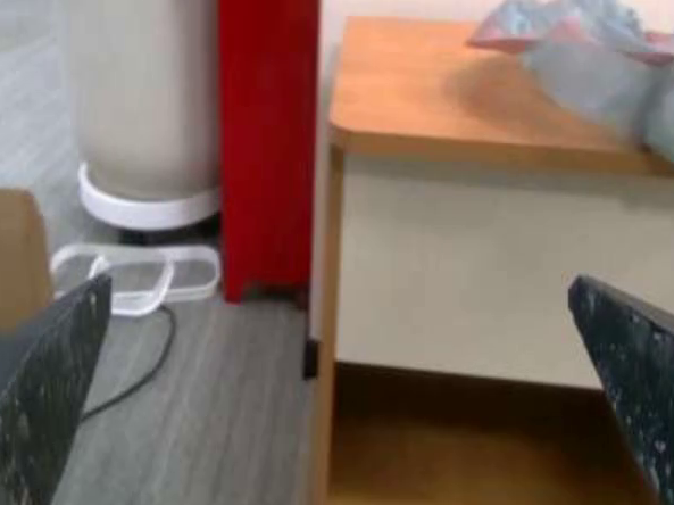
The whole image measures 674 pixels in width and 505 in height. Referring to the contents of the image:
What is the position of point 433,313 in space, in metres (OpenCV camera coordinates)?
(0.079, 0.038, 0.468)

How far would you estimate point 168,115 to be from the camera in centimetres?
102.4

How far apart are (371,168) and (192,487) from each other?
0.476m

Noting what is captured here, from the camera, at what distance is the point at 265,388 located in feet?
2.885

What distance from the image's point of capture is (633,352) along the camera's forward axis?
109 mm

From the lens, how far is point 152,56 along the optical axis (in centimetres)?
97.4

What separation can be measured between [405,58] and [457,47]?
0.260ft

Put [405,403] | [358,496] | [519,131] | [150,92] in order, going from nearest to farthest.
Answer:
[519,131]
[358,496]
[405,403]
[150,92]

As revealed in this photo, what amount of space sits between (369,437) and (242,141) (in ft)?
1.433

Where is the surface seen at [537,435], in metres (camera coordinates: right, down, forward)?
(0.266, 0.183, 0.757)

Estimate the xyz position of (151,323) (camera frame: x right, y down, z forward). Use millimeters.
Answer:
(-335, 96, 974)

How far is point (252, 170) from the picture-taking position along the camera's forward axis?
3.140 ft

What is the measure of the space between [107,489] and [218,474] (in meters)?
0.149

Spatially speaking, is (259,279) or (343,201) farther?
(259,279)

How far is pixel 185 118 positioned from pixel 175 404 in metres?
0.422

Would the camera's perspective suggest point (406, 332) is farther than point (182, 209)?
No

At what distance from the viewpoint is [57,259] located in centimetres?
106.5

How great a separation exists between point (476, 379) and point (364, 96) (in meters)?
0.476

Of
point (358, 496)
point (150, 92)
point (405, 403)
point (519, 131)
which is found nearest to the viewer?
point (519, 131)

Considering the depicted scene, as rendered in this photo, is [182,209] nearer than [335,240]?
No

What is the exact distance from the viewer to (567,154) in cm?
39.9

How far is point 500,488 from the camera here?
68.7 centimetres

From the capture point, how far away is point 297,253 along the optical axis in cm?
102.4
